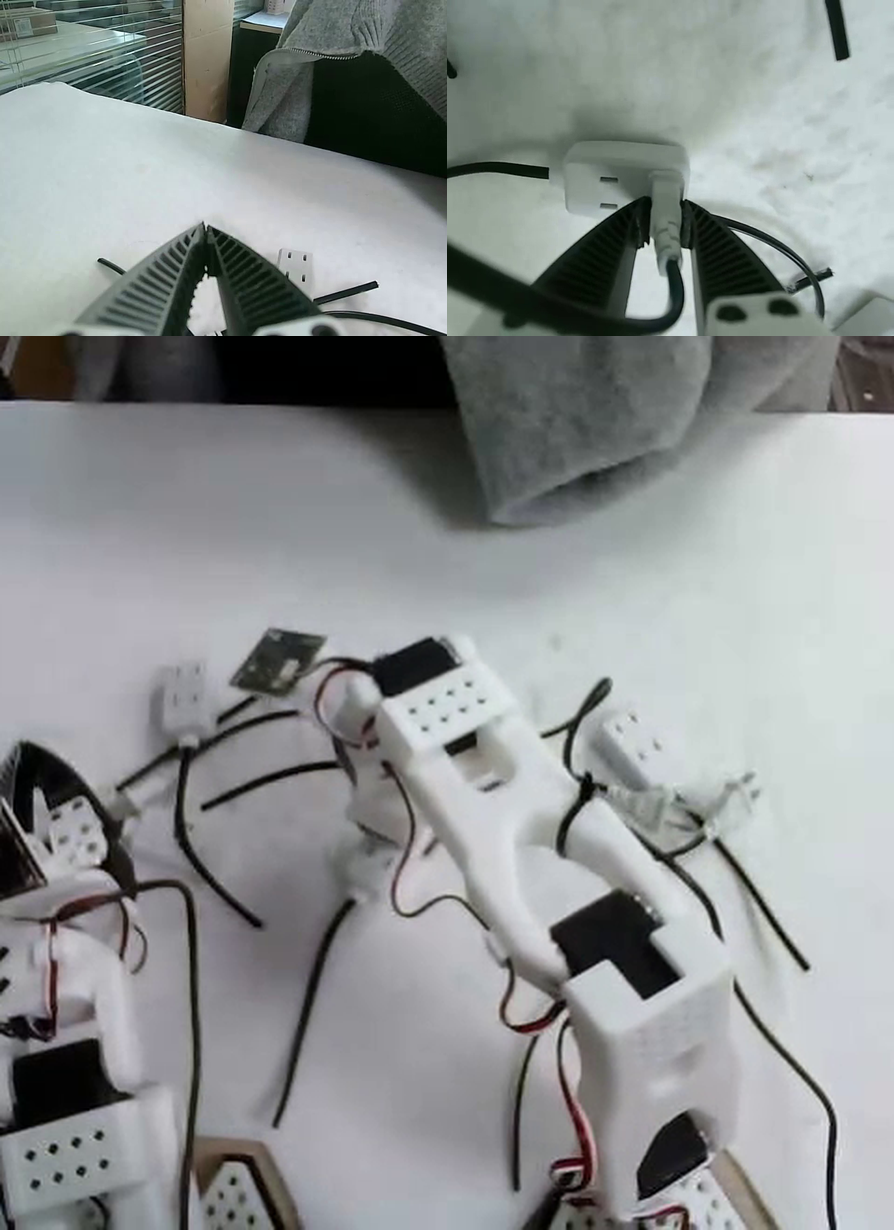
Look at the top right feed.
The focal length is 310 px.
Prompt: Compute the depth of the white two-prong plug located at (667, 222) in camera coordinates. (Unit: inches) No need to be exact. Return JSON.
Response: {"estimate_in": 5}

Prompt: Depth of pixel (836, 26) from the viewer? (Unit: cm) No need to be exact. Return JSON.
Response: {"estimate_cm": 12}

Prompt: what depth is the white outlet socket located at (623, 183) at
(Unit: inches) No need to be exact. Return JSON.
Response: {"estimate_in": 6}

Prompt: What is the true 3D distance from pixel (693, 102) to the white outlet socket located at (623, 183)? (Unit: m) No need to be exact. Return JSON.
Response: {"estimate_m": 0.05}

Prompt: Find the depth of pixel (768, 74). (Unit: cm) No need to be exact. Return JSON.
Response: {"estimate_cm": 13}

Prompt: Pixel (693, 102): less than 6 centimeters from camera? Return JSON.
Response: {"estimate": false}

